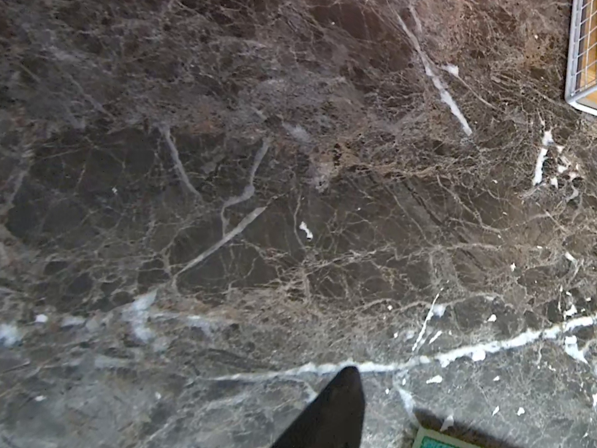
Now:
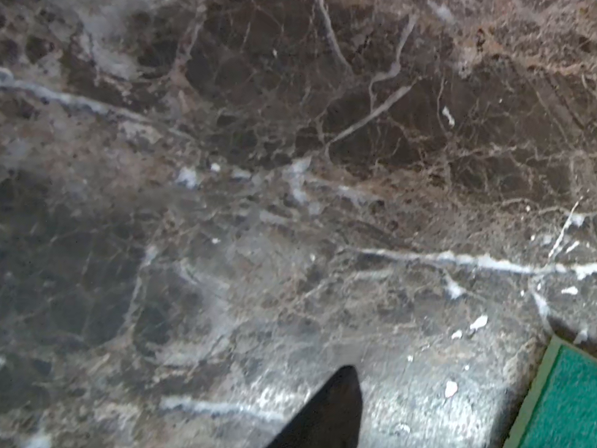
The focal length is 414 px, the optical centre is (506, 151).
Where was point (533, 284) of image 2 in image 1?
[398, 380]
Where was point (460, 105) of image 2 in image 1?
[318, 218]
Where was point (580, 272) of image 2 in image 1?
[443, 360]
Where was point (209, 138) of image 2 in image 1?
[34, 289]
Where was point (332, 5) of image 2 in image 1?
[180, 137]
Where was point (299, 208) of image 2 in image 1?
[142, 346]
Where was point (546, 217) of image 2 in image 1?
[408, 313]
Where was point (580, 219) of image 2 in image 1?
[441, 309]
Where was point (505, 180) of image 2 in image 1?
[366, 284]
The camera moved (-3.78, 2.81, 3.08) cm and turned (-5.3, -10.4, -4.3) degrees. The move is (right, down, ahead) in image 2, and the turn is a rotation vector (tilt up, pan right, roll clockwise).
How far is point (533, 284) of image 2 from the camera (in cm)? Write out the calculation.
Same point in image 1: (398, 380)
Lens distortion: small, but non-square pixels can throw off triangulation
Depth ~ 21.0 cm
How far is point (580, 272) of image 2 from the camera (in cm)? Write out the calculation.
Same point in image 1: (443, 360)
Lens distortion: small, but non-square pixels can throw off triangulation
Depth ~ 21.7 cm
